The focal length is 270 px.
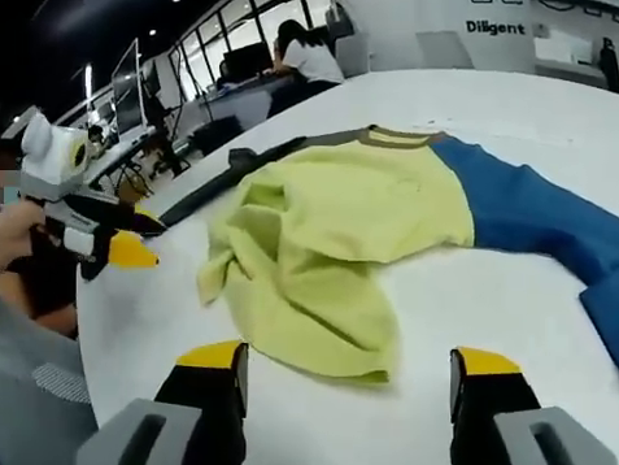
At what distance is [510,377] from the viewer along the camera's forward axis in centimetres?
6.6

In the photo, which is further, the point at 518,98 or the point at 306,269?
the point at 518,98

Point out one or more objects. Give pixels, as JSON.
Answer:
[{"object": "garment", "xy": [341, 225]}]

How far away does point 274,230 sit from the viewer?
205 millimetres

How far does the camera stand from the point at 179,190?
49.6cm

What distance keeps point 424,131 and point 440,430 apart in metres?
0.38

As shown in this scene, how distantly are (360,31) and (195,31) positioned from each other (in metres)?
4.13

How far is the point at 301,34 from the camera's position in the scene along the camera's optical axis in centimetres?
164.0

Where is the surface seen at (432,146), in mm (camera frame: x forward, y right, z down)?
(308, 154, -109)

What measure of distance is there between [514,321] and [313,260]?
5.54 inches

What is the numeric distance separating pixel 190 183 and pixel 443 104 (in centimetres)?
52.4

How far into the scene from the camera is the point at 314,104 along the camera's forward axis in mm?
703

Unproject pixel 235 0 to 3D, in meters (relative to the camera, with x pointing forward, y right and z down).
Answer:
(3.124, -1.346, -3.685)

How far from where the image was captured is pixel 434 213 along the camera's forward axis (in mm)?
218

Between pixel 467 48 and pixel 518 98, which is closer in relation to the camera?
pixel 518 98

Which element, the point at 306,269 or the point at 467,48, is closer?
the point at 306,269

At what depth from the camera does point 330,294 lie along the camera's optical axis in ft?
0.61

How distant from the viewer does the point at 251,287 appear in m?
0.19
